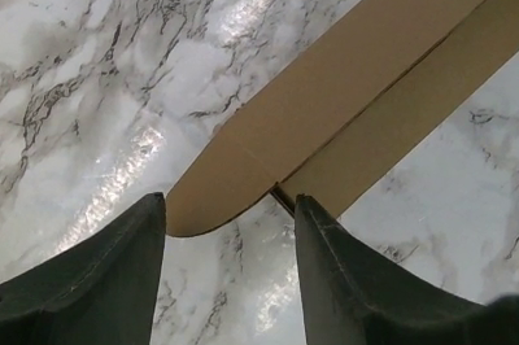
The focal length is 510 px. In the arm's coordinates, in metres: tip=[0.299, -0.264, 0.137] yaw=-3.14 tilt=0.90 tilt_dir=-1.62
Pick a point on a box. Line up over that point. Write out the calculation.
Box: pixel (415, 34)
Spot straight below the gripper: (228, 205)
Gap right in the picture ≈ 0.057 m
Gap up in the picture ≈ 0.052 m
Picture right, in the arm's axes = (cos(yaw), sin(yaw)) = (cos(-3.14), sin(-3.14)) = (-1.000, -0.002)
Picture up, in the arm's axes = (-sin(yaw), cos(yaw)) = (0.002, -1.000)
Move = gap right * picture right + gap up * picture up = 0.057 * (-1.000, -0.002) + 0.052 * (0.002, -1.000) = (-0.057, -0.052) m
Target = tip + move = (0.299, -0.264) + (-0.057, -0.052) = (0.242, -0.316) m
Length of the move = sqrt((-0.057)^2 + (-0.052)^2) = 0.077 m
Lined up to begin with (within 0.02 m)? 0.077 >= 0.02, so no
